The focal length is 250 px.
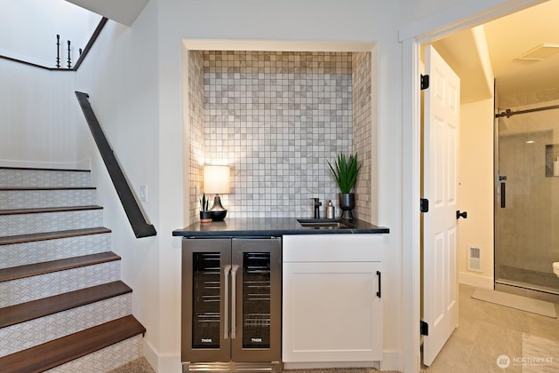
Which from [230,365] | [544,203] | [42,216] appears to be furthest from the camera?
[544,203]

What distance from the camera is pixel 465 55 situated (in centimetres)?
212

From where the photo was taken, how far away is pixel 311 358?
1.58 meters

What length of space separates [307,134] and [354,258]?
118cm

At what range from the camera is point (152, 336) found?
1.65 meters

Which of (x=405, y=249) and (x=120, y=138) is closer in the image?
(x=405, y=249)

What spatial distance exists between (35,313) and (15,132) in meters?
2.64

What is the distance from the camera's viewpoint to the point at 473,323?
2.20 metres

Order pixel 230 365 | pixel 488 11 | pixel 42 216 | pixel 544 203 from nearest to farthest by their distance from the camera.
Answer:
pixel 488 11
pixel 230 365
pixel 42 216
pixel 544 203

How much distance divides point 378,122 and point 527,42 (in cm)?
199

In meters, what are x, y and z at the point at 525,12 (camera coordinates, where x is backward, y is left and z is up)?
(-2.01, -1.97, 1.39)

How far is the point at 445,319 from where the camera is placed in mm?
1881

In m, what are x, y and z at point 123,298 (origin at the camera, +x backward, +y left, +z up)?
(-1.81, 1.15, -0.82)

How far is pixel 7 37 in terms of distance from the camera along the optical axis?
3037 mm

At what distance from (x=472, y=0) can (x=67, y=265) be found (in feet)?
10.1

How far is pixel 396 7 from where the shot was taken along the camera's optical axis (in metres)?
1.69

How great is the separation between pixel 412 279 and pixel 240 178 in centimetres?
153

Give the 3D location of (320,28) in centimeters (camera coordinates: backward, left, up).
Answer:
(-169, -28, 107)

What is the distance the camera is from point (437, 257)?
175 cm

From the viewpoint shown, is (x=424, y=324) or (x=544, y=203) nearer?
(x=424, y=324)

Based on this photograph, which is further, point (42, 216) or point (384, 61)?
point (42, 216)

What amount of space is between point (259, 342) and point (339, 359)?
53cm

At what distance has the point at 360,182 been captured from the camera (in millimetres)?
2039
